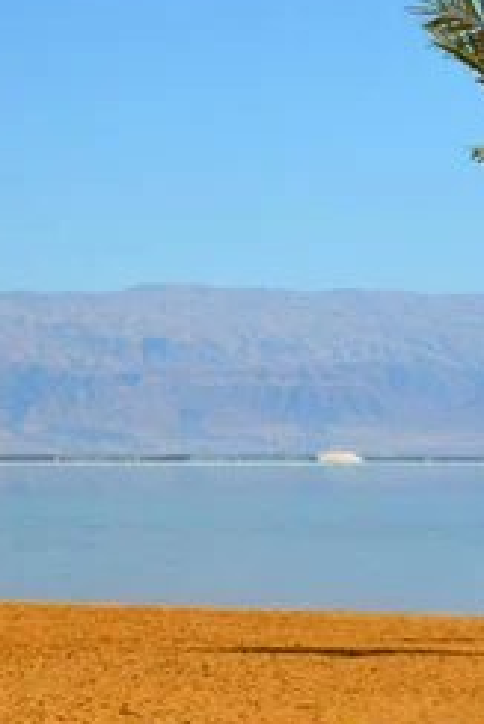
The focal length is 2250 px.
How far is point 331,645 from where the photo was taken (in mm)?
24444

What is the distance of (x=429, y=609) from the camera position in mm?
38015

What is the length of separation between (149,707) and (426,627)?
11.0 metres

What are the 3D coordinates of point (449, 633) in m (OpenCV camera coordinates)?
(2.46, 3.20, 26.95)

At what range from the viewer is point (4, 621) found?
27.1 meters

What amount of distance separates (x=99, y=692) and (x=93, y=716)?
1909mm

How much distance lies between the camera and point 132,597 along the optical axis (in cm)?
4077

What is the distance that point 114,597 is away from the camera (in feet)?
134

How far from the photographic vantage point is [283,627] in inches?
1064

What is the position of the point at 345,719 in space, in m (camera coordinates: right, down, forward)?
(0.77, 2.65, 16.98)

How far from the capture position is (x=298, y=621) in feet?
92.3

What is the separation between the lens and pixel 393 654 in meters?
23.5

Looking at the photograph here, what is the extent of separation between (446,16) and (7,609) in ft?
50.6

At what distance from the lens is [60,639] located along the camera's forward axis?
24.4m

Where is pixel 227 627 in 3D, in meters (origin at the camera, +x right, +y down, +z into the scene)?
(-0.18, 3.13, 26.89)
